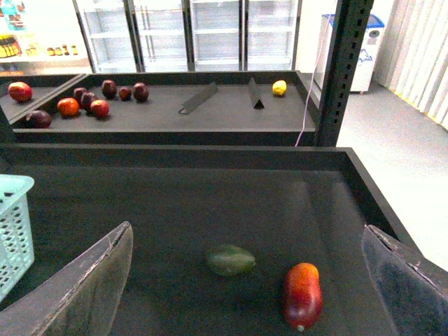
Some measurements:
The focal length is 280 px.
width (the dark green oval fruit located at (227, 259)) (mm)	57
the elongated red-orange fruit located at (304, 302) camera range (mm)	448
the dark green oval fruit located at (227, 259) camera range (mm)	525
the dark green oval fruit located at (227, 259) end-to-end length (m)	0.089
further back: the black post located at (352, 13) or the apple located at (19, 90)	apple
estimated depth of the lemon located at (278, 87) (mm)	1382
